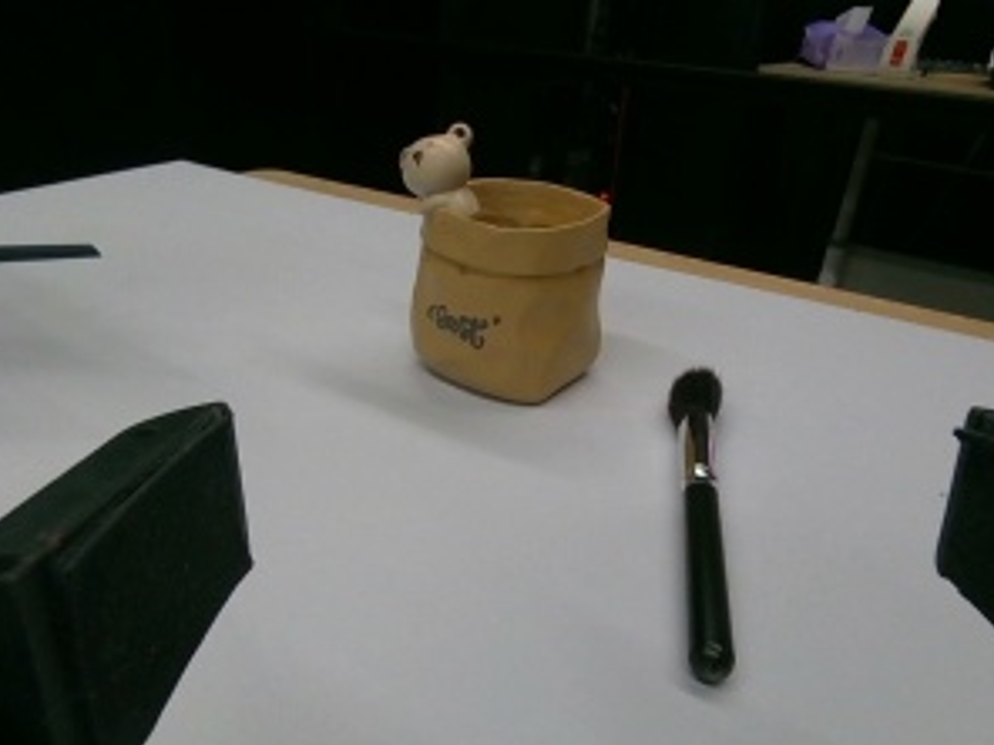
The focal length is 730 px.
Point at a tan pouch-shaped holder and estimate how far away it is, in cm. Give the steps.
Location: (505, 320)
Opposite edges: (418, 280), (595, 298)
Size in pixels = √((595 − 418)² + (298 − 280)²) = 178 px
True size ≈ 7.5 cm
Depth = focal length × true size ÷ size in pixels = 730 × 7.5 ÷ 178 = 30.8 cm
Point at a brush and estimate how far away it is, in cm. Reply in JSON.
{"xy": [696, 394], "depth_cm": 29.0}
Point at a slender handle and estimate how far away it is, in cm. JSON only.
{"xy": [713, 646], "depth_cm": 18.5}
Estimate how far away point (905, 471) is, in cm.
27.7
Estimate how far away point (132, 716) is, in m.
0.07
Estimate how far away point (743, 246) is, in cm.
176.4
